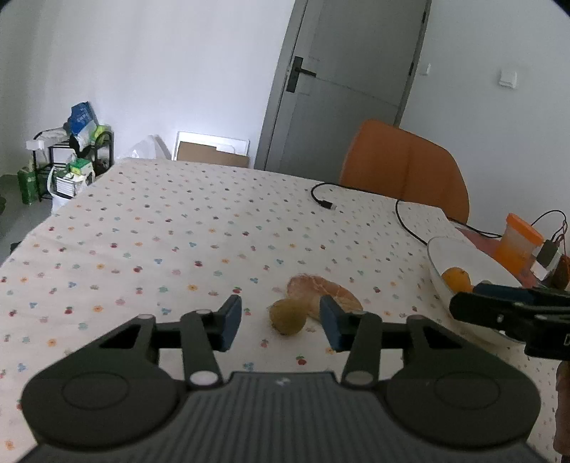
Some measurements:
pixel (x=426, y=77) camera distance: 123 cm
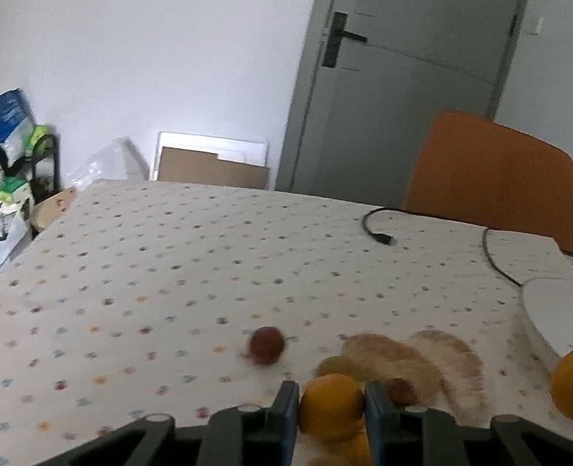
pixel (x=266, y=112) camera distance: 162 cm
